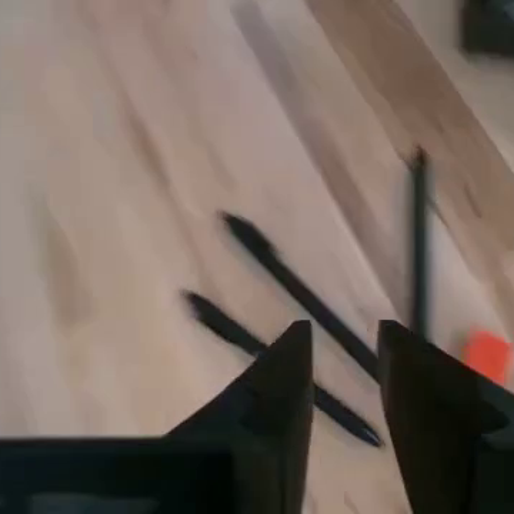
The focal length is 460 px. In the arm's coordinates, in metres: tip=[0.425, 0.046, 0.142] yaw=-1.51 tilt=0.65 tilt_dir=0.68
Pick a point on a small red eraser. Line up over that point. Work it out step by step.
Small red eraser: at (487, 354)
Spot straight below the gripper: (440, 332)
Offset right in the image ≈ 0.022 m
Offset up in the image ≈ -0.010 m
Image right, in the arm's axes = (cos(yaw), sin(yaw)) = (cos(-1.51), sin(-1.51)) = (0.061, -0.998)
Image up, in the arm's axes = (-sin(yaw), cos(yaw)) = (0.998, 0.061)
Move = offset right * image right + offset up * image up = 0.022 * (0.061, -0.998) + (-0.010) * (0.998, 0.061) = (-0.009, -0.023) m
New position = tip + move = (0.425, 0.046) + (-0.009, -0.023) = (0.416, 0.023) m
Distance to move = sqrt((-0.009)^2 + (-0.023)^2) = 0.025 m
Lined up before the move (within 0.02 m)? 0.025 >= 0.02, so no
